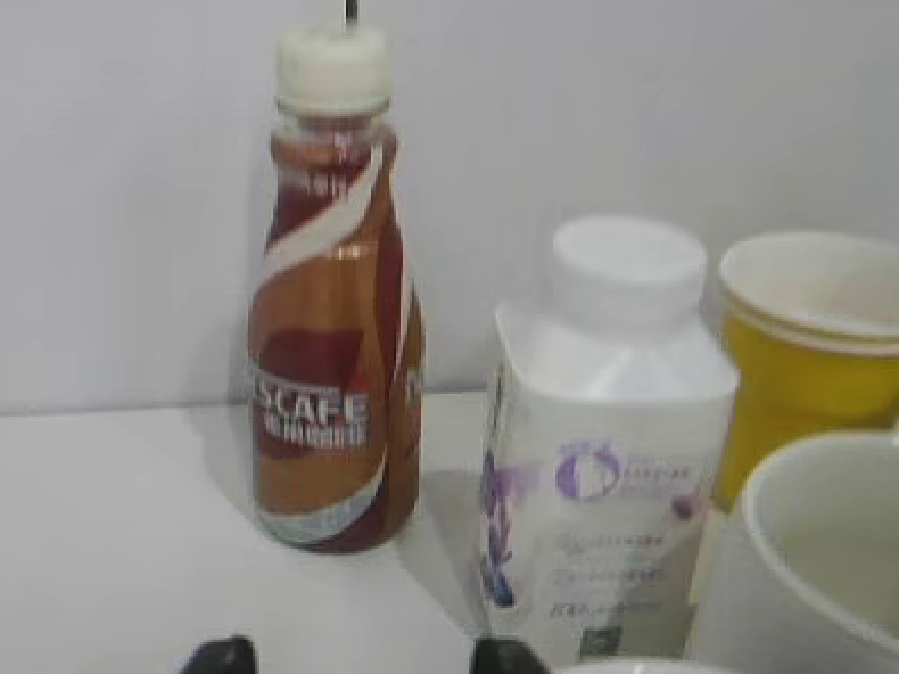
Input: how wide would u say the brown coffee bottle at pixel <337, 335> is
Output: 46 millimetres
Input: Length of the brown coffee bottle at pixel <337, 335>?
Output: 160 millimetres
